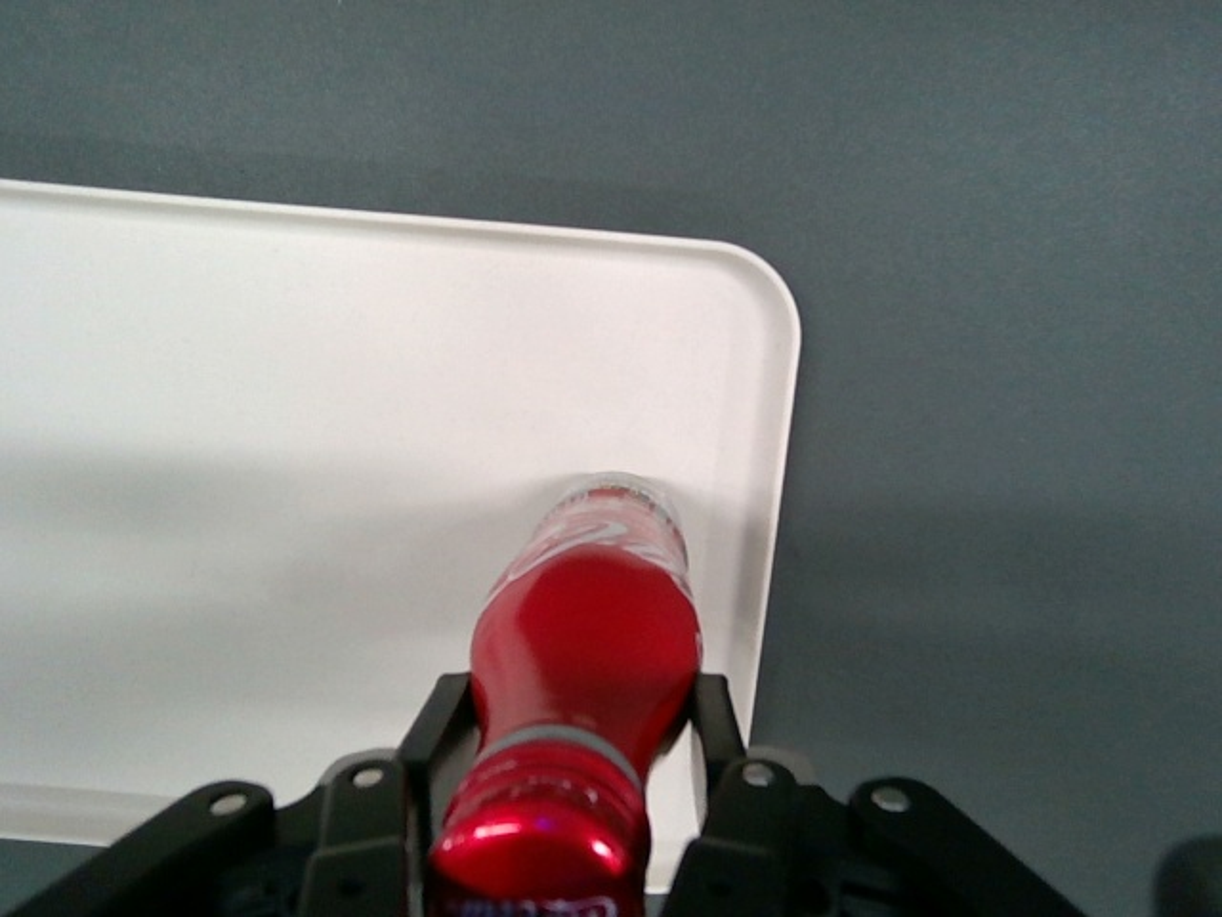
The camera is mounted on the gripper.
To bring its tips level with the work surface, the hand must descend 0.143 meters.
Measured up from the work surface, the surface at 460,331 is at 0.000 meters.
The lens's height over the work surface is 0.286 meters.
